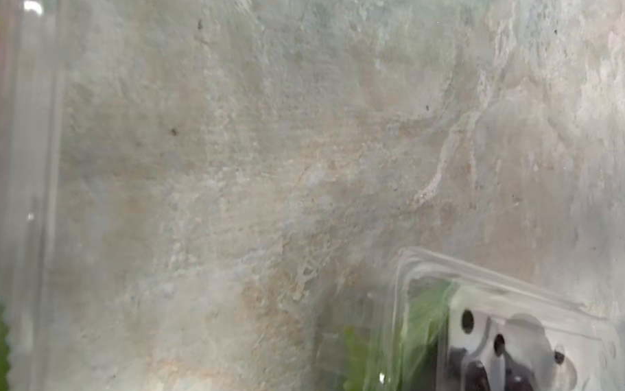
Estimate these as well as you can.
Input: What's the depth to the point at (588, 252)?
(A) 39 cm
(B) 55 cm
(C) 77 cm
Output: (A) 39 cm
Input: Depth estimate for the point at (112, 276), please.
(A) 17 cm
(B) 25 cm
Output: (A) 17 cm
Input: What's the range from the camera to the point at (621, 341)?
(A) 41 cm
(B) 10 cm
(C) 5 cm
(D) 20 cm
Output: (A) 41 cm
